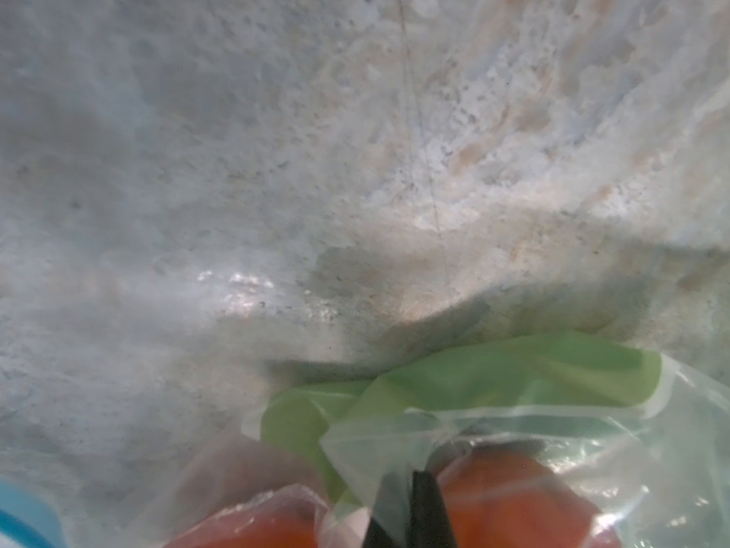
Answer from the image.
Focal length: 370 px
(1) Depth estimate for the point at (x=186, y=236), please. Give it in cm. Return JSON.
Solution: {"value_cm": 9.5}
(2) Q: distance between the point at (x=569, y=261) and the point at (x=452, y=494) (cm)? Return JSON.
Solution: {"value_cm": 7.0}
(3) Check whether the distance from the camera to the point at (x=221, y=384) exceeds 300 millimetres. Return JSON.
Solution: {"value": false}
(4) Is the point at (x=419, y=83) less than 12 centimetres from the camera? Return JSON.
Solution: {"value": true}
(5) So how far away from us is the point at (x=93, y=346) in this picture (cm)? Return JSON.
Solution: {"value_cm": 10.8}
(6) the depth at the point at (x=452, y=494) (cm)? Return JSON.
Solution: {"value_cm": 9.8}
